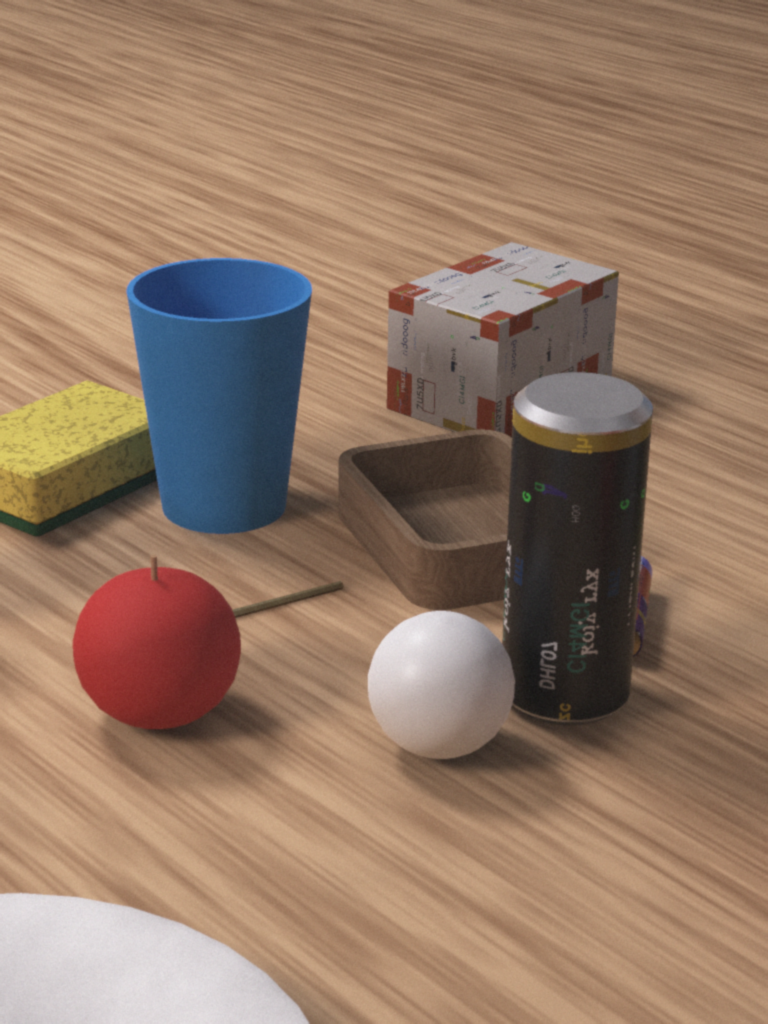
Prompt: The tray at (438, 508) from the box at (495, 334), distance, in mm? Tell me briefly.
Response: About 105 mm.

Prompt: Under 2000 mm from the camera, point (418, 655)? (Y/N)
Response: Y.

Prompt: Along the viewing direction, how far away is the box at (495, 334), in mm? Tell me briefly.
Response: About 1031 mm from the camera.

Prompt: camera to point (305, 950) longer than camera to point (343, 386)? (Y/N)
Response: N.

Prompt: distance camera the sponge at (72, 456)
Give it in mm. Answer in a sentence.
Response: The sponge at (72, 456) sits about 960 mm away.

Prompt: Find the depth of the tray at (438, 508). Give it in mm. Answer in a sentence.
Response: It's about 983 mm away.

Prompt: Work out how much farther point (267, 303) lies from the camera than point (729, 936) does. Give it in mm. Tell me briefly.
Response: 281 mm, approximately.

